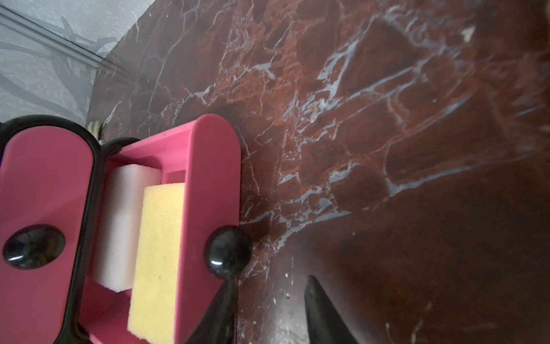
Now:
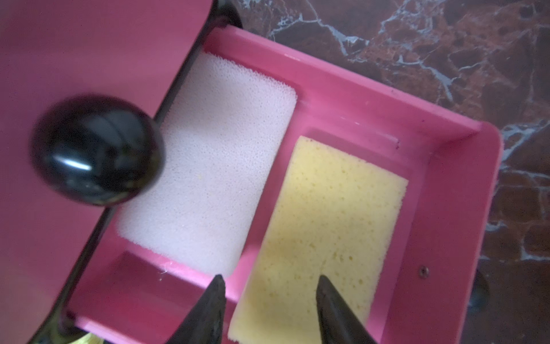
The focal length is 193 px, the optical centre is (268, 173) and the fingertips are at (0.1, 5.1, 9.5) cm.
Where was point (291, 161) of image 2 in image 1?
[143, 205]
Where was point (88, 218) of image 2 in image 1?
[64, 277]
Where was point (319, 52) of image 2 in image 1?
[193, 114]
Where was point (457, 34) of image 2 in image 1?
[266, 23]
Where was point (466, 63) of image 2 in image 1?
[278, 38]
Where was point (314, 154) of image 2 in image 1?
[150, 195]
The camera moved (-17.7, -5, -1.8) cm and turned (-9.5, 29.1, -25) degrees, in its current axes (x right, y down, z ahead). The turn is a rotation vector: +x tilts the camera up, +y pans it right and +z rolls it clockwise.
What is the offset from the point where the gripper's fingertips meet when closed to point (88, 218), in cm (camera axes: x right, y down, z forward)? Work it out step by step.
In image 1: (64, 277)
Lens distortion: small
Corrected for the turn = (64, 277) rotated by (9.5, -29.1, 25) degrees = (-546, 86)
Parallax in x = -546 − 88 = -634 px
Pixels from centre = -546 − 268 = -814 px
Depth = (focal length × move right − pixels from centre × move ahead) / parallax = (193 × (-17.7) − (-814) × (-1.8)) / (-634) = (-3416.1 − 1465.2) / (-634) = -4881.3 / (-634) = 7.7 cm
Right of the camera = (x − centre x) × depth / focal length = (88 − 268) × 7.7 / 193 = -7.2 cm
Down from the camera = (y − centre y) × depth / focal length = (218 − 173) × 7.7 / 193 = 1.8 cm
From the fingertips = (right, down, depth) − fingertips = (-7.2, 1.8, 7.7) − (0.1, 5.1, 9.5) = (-7.3, -3.3, -1.8) cm
Between the fingers? no
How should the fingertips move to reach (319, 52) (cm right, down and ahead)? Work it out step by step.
In image 1: (193, 114)
Lens distortion: small
Corrected for the turn = (193, 114) rotated by (9.5, -29.1, 25) degrees = (90, -26)
Parallax in x = 90 − 319 = -229 px
Pixels from centre = 90 − 268 = -178 px
Depth = (focal length × move right − pixels from centre × move ahead) / parallax = (193 × (-17.7) − (-178) × (-1.8)) / (-229) = (-3416.1 − 320.4) / (-229) = -3736.5 / (-229) = 16.3 cm
Right of the camera ≈ 4.3 cm
Down from the camera ≈ -9.6 cm
From the fingertips = (right, down, depth) − fingertips = (4.3, -9.6, 16.3) − (0.1, 5.1, 9.5) = (4.2, -14.7, 6.8) cm
Between the fingers? no
